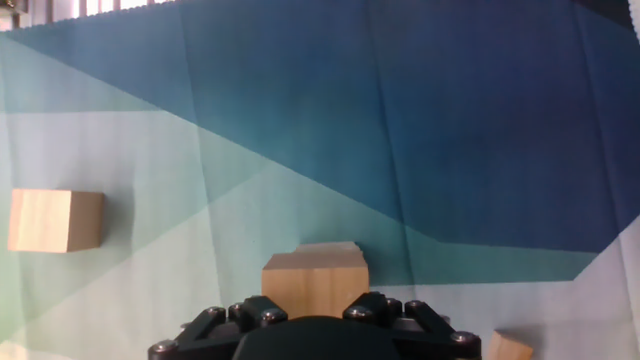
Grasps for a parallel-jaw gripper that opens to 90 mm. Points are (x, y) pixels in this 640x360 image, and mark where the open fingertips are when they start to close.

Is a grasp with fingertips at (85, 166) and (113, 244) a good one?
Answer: No

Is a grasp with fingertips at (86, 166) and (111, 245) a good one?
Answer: No

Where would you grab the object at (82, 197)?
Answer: [[47, 181], [71, 259]]

